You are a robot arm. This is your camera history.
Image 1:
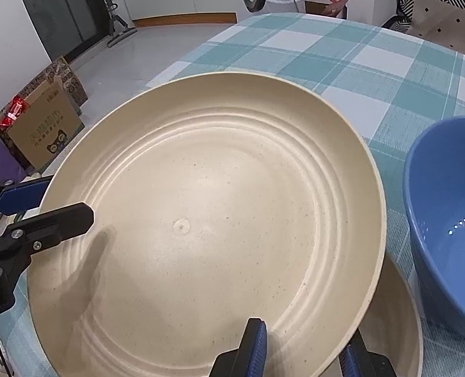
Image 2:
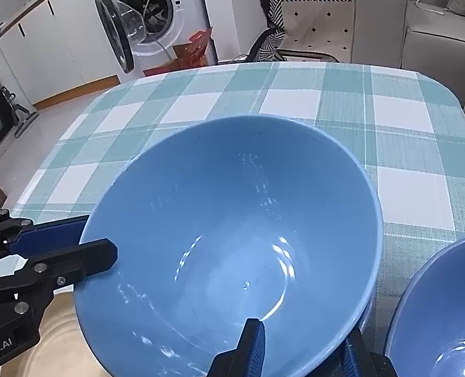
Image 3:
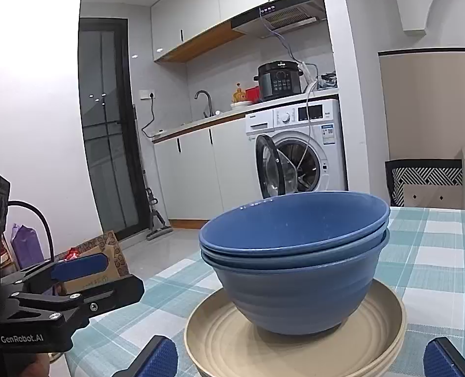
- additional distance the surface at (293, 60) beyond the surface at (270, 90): 35.8 cm
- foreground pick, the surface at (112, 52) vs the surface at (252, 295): The surface at (252, 295)
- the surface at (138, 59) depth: 267.6 cm
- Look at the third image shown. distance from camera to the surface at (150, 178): 279.6 cm
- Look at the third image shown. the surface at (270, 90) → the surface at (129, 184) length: 153.8 cm
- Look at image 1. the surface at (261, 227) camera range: 15.3 cm
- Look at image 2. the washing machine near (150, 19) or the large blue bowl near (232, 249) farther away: The washing machine
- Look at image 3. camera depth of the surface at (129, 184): 267.3 cm
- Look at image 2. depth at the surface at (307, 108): 38.2 cm
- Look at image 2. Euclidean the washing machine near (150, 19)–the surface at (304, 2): 86.8 cm
